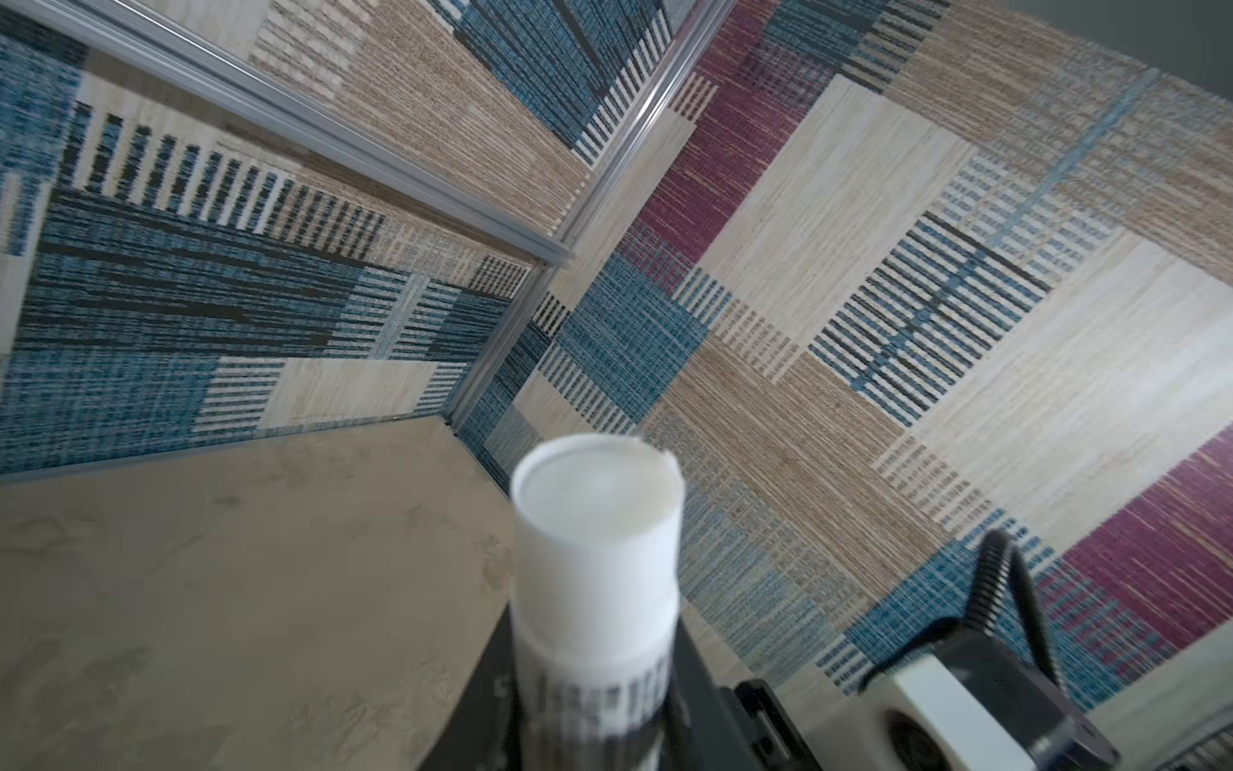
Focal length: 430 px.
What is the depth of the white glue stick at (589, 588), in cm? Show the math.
Real size ≈ 2.3 cm
Edge pixels: (512, 588), (678, 590)
Size in the image = √((678 - 512)² + (590 - 588)²) = 166 px
Distance = focal length · real size / size in the image = 430 · 2.3 / 166 = 6.0 cm
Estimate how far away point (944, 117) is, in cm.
54.3
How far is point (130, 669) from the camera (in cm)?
33.0
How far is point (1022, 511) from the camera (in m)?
0.523
